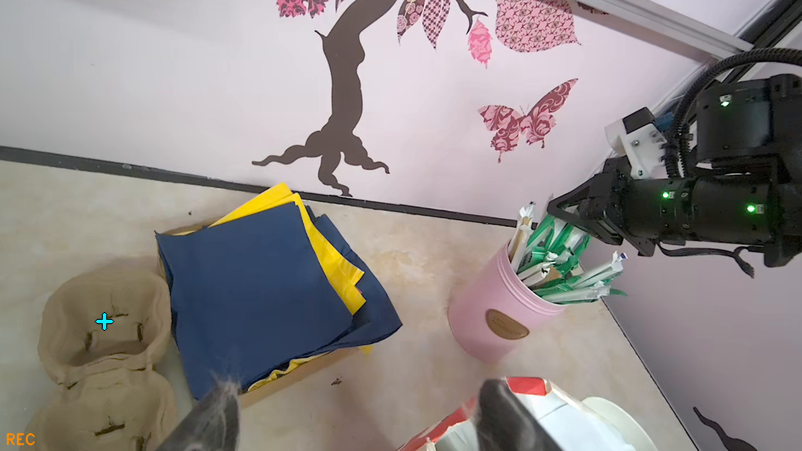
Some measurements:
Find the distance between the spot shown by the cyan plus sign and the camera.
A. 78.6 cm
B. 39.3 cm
B. 39.3 cm
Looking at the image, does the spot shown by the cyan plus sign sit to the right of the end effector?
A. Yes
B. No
B. No
